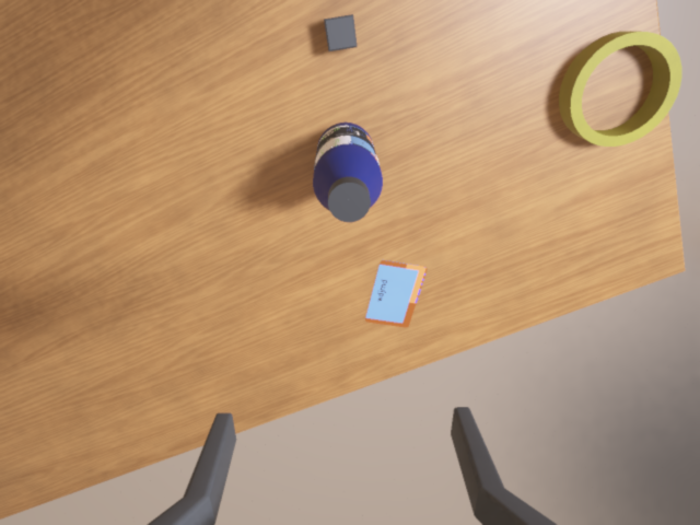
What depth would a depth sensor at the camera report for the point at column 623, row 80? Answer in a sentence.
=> Its depth is about 16.1 inches.
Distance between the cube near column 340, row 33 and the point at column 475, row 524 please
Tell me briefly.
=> 103.5 inches or so.
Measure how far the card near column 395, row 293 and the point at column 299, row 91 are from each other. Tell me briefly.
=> 9.5 inches
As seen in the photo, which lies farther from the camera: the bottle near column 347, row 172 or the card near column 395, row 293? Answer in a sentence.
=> The more distant is the card.
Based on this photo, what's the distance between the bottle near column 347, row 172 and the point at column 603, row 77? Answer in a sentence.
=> I'd say 10.6 inches.
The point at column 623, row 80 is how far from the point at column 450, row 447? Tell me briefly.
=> About 76.7 inches.
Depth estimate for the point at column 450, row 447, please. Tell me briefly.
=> 80.8 inches from the camera.
